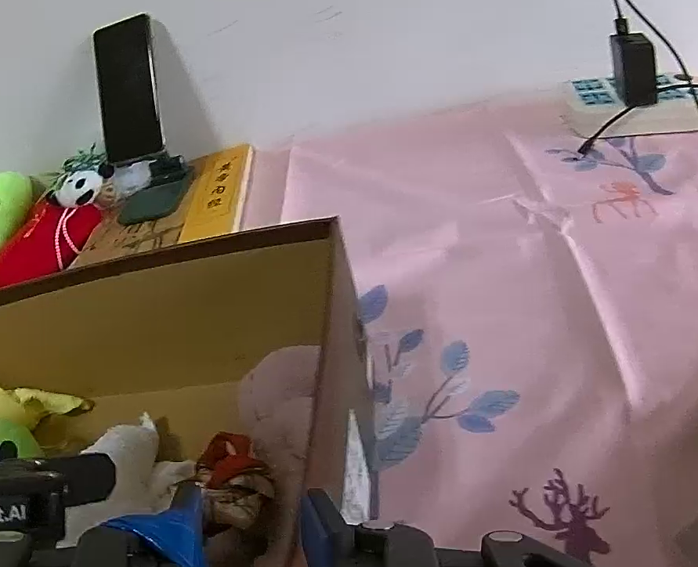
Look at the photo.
(1) Depth of point [396, 88] from the viewer? Measure in inches. Digits only.
Solution: 25.1
(2) Depth of point [388, 378] from the viewer? Measure in inches. Digits only.
Solution: 14.1
(3) Depth of point [51, 9] from the viewer? Measure in inches. Digits only.
Solution: 21.8
(4) Depth of point [103, 250] from the viewer? Measure in inches. Digits only.
Solution: 22.0
(5) Depth of point [250, 399] from the viewer? Measure in inches. Digits only.
Solution: 11.5
(6) Depth of point [662, 366] from the viewer? Measure in inches. Digits only.
Solution: 12.3
